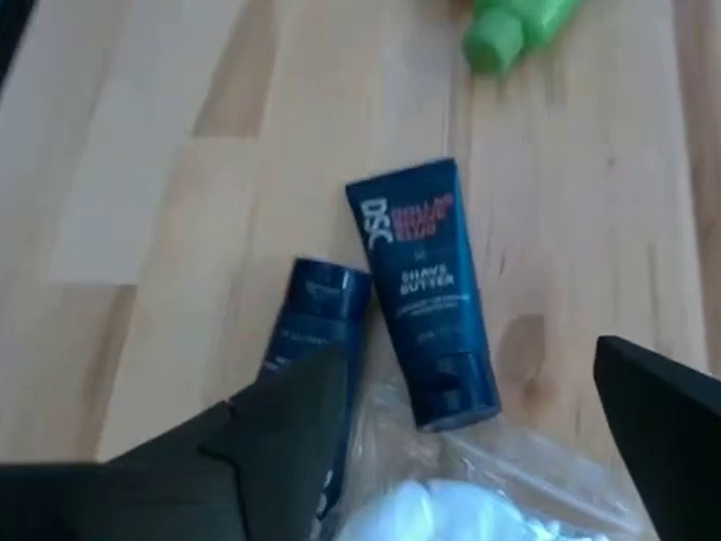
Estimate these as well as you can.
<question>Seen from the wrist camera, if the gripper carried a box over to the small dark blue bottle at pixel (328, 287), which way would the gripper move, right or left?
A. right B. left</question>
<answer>B.</answer>
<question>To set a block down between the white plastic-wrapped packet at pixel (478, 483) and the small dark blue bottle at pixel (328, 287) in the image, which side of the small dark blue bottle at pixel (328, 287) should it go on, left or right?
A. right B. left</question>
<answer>A.</answer>
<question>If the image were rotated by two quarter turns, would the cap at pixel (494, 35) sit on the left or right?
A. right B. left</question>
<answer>B.</answer>
